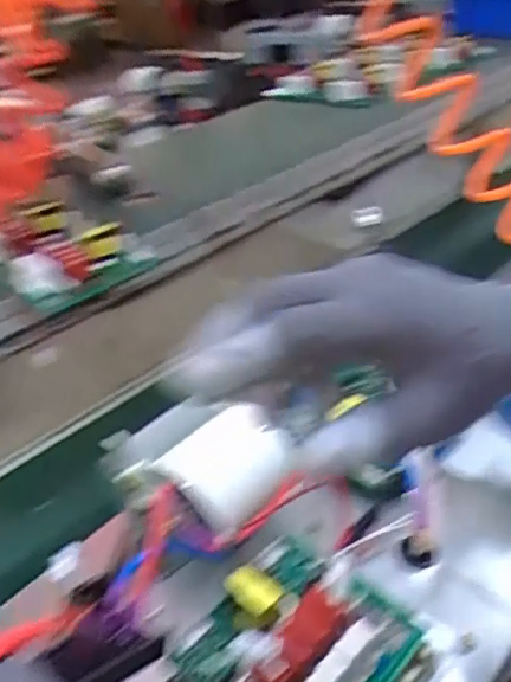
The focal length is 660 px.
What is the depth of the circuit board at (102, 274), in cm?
64.3
